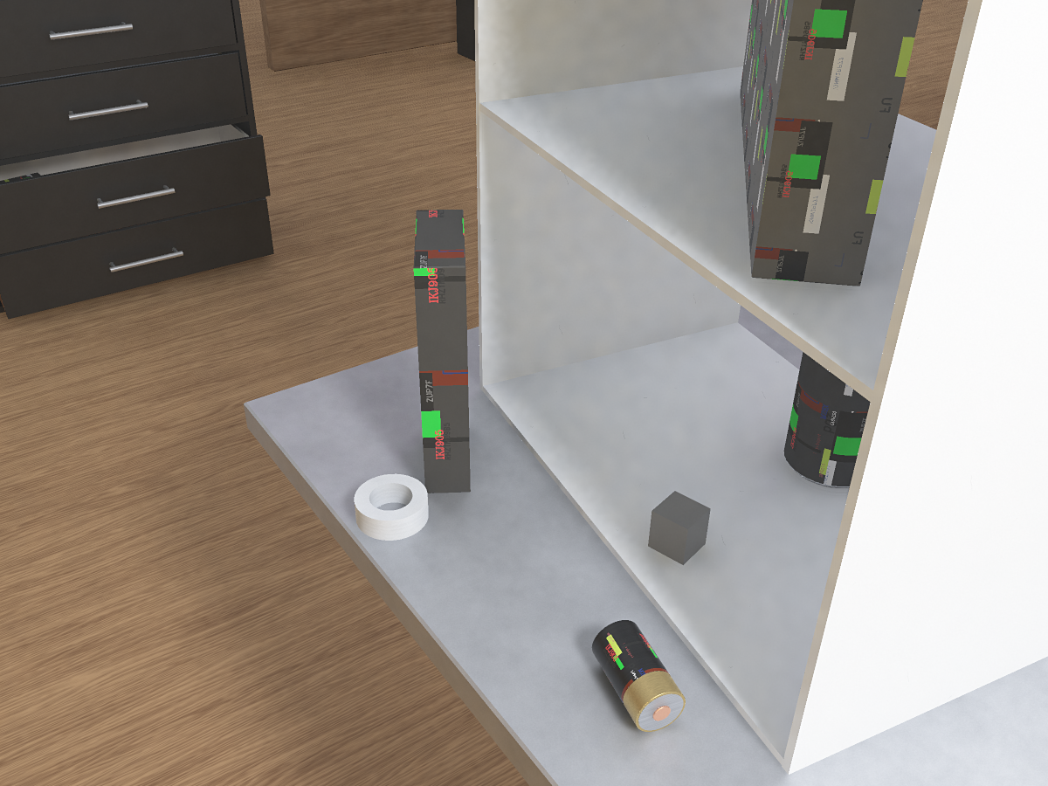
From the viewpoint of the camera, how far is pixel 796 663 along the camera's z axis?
645 millimetres

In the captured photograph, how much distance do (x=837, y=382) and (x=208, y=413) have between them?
1.437 m

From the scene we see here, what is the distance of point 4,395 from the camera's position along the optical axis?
1959 millimetres

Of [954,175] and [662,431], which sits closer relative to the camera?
[954,175]

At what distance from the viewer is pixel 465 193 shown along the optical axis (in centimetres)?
280.8

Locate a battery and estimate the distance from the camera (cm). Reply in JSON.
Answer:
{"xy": [637, 676], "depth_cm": 60.2}

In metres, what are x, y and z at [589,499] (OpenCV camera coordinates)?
(0.050, 0.081, 0.776)

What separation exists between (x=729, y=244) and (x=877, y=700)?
275 mm

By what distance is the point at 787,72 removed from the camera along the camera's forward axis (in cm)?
47.2

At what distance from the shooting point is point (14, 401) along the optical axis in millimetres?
1943

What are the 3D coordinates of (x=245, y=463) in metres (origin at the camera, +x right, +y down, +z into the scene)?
(-0.489, 0.124, 1.792)

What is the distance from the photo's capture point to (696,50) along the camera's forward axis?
2.703 ft

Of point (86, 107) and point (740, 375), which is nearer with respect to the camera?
point (740, 375)

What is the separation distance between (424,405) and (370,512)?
0.285 ft

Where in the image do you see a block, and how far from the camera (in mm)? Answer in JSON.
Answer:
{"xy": [679, 527], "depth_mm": 704}

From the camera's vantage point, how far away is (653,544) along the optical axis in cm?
72.9

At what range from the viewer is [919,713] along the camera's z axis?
0.619 m

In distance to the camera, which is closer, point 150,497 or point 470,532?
point 470,532

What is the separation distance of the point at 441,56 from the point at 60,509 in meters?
2.723
